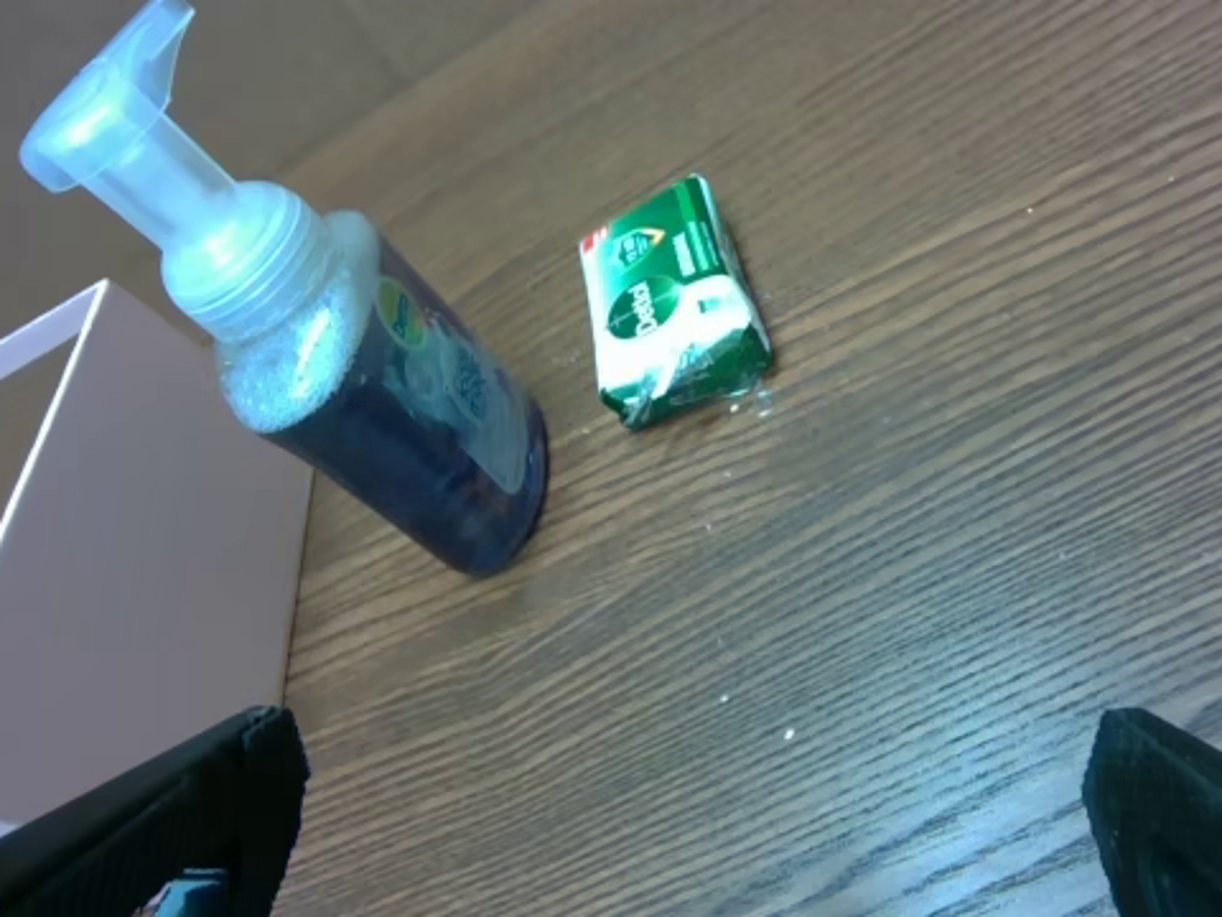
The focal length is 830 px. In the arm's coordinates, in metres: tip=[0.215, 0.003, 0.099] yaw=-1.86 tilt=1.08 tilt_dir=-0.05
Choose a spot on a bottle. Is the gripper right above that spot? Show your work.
Bottle: pixel (365, 383)
Where the gripper would land: (890, 883)
Offset right in the picture ≈ -0.108 m
Offset up in the picture ≈ 0.115 m
Picture right, in the arm's axes = (cos(yaw), sin(yaw)) = (cos(-1.86), sin(-1.86)) = (-0.285, -0.958)
Picture up, in the arm's axes = (-sin(yaw), cos(yaw)) = (0.958, -0.285)
Move = offset right × picture right + offset up × picture up = -0.108 × (-0.285, -0.958) + 0.115 × (0.958, -0.285) = (0.141, 0.071) m
Target = tip + move = (0.215, 0.003) + (0.141, 0.071) = (0.356, 0.074) m
Length of the move = √(0.141² + 0.071²) = 0.158 m
Lined up (within 0.02 m)? 0.158 ≥ 0.02, so no
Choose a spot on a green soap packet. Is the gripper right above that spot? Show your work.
Green soap packet: pixel (681, 342)
Where the gripper would land: (890, 883)
Offset right in the picture ≈ -0.043 m
Offset up in the picture ≈ 0.154 m
Picture right, in the arm's axes = (cos(yaw), sin(yaw)) = (cos(-1.86), sin(-1.86)) = (-0.285, -0.958)
Picture up, in the arm's axes = (-sin(yaw), cos(yaw)) = (0.958, -0.285)
Move = offset right × picture right + offset up × picture up = -0.043 × (-0.285, -0.958) + 0.154 × (0.958, -0.285) = (0.160, -0.003) m
Target = tip + move = (0.215, 0.003) + (0.160, -0.003) = (0.375, 0.000) m
Length of the move = √(0.160² + (-0.003)²) = 0.160 m
Lined up (within 0.02 m)? 0.160 ≥ 0.02, so no
